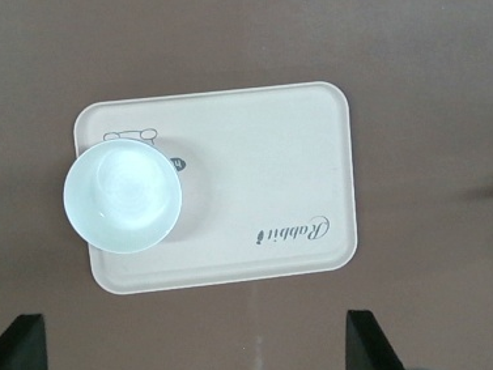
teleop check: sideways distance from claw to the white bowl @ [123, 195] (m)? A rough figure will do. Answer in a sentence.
Measured left/right from the fingertips, the white bowl sits 0.11 m to the left.
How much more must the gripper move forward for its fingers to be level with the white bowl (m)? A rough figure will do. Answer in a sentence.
Counting only the direction the gripper points, the white bowl is ahead of the jaw tips by 0.39 m.
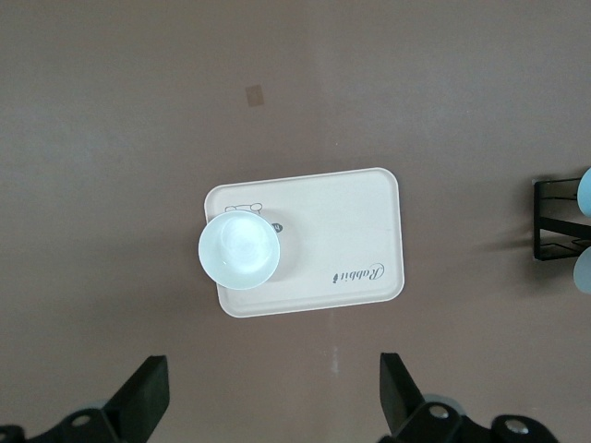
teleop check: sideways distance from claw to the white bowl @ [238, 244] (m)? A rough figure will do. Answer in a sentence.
Measured left/right from the fingertips, the white bowl @ [238, 244] sits 0.08 m to the left.
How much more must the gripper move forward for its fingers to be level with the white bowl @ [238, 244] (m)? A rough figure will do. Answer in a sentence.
Counting only the direction the gripper points, the white bowl @ [238, 244] is ahead of the jaw tips by 0.40 m.
